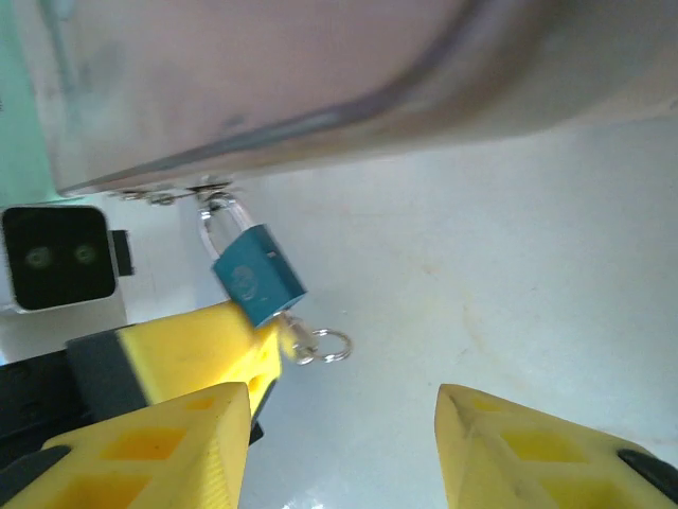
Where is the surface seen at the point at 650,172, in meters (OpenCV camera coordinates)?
(0.064, -0.017, 0.084)

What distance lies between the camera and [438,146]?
0.124m

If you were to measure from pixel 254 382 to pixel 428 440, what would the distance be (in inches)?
2.70

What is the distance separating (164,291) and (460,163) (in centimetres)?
36.4

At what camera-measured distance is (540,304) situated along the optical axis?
109 mm

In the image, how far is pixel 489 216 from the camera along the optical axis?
0.115 metres

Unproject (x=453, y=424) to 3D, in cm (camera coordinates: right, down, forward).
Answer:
(2.3, 3.4, 8.2)

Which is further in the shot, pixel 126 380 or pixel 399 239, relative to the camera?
pixel 399 239

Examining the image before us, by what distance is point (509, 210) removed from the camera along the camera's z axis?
0.110m

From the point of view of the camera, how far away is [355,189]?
0.158m

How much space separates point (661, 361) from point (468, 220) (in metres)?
0.056

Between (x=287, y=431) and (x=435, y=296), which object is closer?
(x=435, y=296)

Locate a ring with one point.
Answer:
[315,346]

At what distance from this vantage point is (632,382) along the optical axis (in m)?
0.094

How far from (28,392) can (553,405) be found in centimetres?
16.8

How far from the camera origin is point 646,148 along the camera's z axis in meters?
0.084

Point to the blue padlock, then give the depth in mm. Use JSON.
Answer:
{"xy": [257, 276], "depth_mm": 121}

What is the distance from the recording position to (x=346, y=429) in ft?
0.643

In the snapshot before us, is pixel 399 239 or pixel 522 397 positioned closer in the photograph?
pixel 522 397
